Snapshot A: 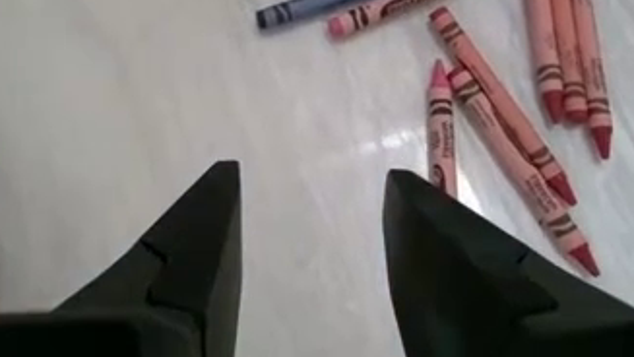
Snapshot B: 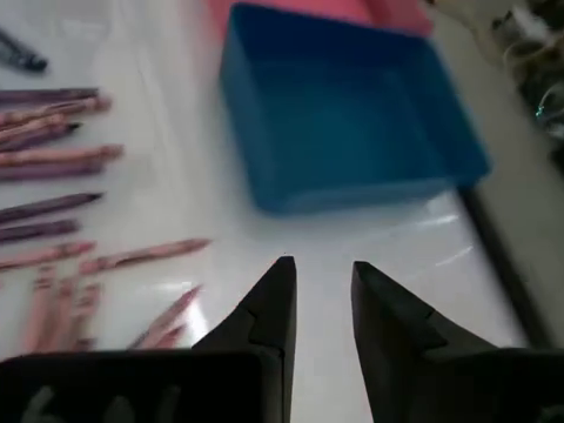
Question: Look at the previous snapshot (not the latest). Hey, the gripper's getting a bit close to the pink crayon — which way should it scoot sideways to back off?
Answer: left

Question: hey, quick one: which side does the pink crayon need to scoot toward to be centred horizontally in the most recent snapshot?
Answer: right

